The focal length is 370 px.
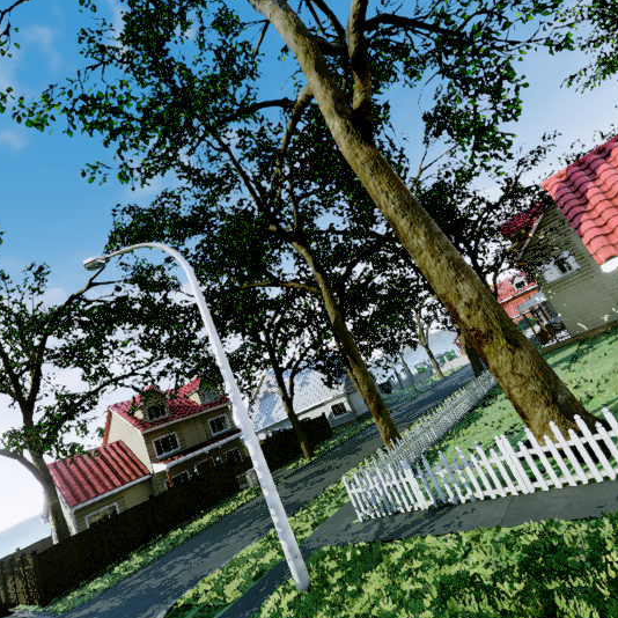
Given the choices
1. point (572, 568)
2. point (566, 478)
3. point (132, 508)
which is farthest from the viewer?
point (132, 508)

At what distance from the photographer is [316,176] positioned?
1821 centimetres

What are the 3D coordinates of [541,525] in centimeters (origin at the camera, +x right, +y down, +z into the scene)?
(364, 341, 602)

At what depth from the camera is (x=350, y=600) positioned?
6318mm

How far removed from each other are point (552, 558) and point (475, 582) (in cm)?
109

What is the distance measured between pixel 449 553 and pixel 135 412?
27.5 meters

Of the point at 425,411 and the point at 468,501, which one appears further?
the point at 425,411

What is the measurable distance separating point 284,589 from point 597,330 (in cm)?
2518

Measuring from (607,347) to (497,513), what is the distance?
612 inches

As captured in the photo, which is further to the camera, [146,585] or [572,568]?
[146,585]

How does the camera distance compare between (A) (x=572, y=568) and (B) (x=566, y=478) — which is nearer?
(A) (x=572, y=568)

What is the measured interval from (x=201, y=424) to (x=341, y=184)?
2282 cm

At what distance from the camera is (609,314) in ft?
77.6

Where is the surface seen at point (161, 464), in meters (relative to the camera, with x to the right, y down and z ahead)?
(-10.39, 10.88, 25.82)

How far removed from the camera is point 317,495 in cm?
1478

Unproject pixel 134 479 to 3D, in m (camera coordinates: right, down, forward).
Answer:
(-12.51, 12.18, 26.33)

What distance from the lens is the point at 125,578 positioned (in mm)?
15101

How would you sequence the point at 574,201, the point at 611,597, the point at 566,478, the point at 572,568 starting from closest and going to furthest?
the point at 611,597 < the point at 572,568 < the point at 566,478 < the point at 574,201

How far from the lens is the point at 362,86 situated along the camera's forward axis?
10.4 m

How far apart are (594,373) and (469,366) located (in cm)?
3504

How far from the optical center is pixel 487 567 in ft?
18.6

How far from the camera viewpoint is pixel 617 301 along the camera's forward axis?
76.7ft

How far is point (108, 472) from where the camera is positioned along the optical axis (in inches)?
1020
